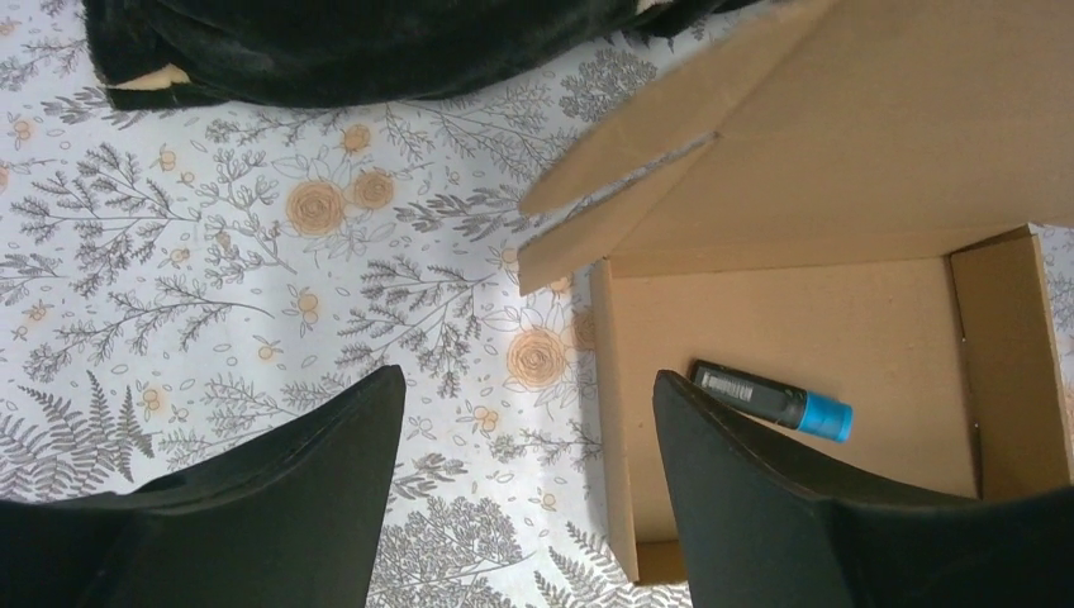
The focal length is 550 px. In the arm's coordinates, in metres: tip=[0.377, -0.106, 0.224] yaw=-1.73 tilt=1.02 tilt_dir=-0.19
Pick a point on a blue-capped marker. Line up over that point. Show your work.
Blue-capped marker: at (763, 398)
Going straight down, the gripper lands at: (518, 384)
Error right in the image ≈ 0.157 m
Error up in the image ≈ -0.009 m
Image right, in the arm's axes = (cos(yaw), sin(yaw)) = (cos(-1.73), sin(-1.73)) = (-0.159, -0.987)
Image up, in the arm's axes = (-sin(yaw), cos(yaw)) = (0.987, -0.159)
Move = error right × image right + error up × image up = 0.157 × (-0.159, -0.987) + (-0.009) × (0.987, -0.159) = (-0.034, -0.154) m
New position = tip + move = (0.377, -0.106) + (-0.034, -0.154) = (0.343, -0.260) m
Length of the move = √((-0.034)² + (-0.154)²) = 0.158 m
Lined up before moving (within 0.02 m)? 0.158 ≥ 0.02, so no
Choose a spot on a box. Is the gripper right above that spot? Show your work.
Box: at (882, 79)
Going straight down, the gripper lands at: (518, 384)
Error right in the image ≈ 0.068 m
Error up in the image ≈ 0.060 m
Image right, in the arm's axes = (cos(yaw), sin(yaw)) = (cos(-1.73), sin(-1.73)) = (-0.159, -0.987)
Image up, in the arm's axes = (-sin(yaw), cos(yaw)) = (0.987, -0.159)
Move = error right × image right + error up × image up = 0.068 × (-0.159, -0.987) + 0.060 × (0.987, -0.159) = (0.048, -0.077) m
New position = tip + move = (0.377, -0.106) + (0.048, -0.077) = (0.425, -0.183) m
Length of the move = √(0.048² + (-0.077)²) = 0.091 m
Lined up (within 0.02 m)? 0.091 ≥ 0.02, so no
